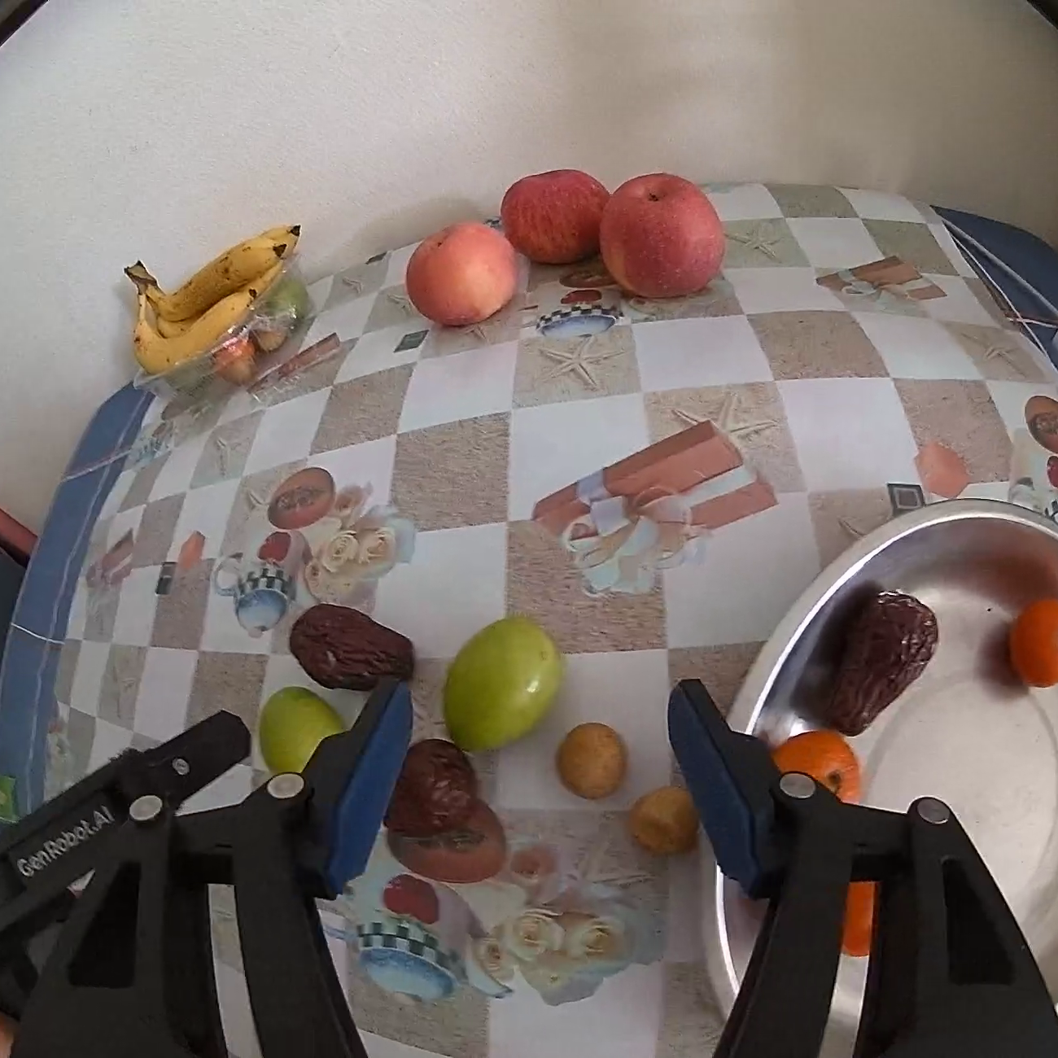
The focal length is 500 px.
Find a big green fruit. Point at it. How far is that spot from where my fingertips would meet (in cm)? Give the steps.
Where the fingertips would meet: pixel (540, 696), depth ≈ 12.9 cm
Big green fruit: pixel (504, 677), depth ≈ 16.1 cm
Forward = object depth - fingertip depth = 16.1 - 12.9 = 3.2 cm
Right of the fingertips ≈ -1.1 cm
Down from the fingertips ≈ 0.2 cm
Straight-line distance = √(forward² + right² + down²) = √(3.2² + (-1.1)² + 0.2²) = 3.4 cm
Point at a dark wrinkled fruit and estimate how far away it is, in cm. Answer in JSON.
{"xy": [893, 637], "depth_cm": 13.4}
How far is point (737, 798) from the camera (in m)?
0.073
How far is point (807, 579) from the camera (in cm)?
17.5
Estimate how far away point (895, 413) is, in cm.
18.5
